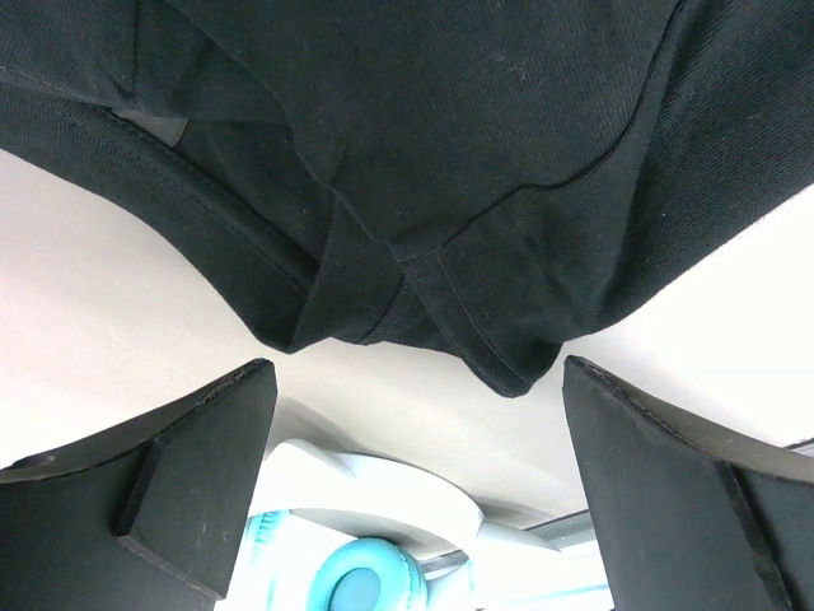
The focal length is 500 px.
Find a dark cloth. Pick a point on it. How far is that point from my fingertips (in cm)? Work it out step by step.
Where the fingertips would meet: at (416, 370), depth ≈ 14.9 cm
Dark cloth: at (510, 206), depth ≈ 10.7 cm
Forward = object depth - fingertip depth = 10.7 - 14.9 = -4.2 cm
Right of the fingertips ≈ 2.0 cm
Down from the fingertips ≈ -4.0 cm
Straight-line distance = sqrt(forward^2 + right^2 + down^2) = sqrt((-4.2)^2 + 2.0^2 + (-4.0)^2) = 6.1 cm
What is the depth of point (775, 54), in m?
0.09
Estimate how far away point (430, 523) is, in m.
0.25
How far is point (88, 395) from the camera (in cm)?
26.5
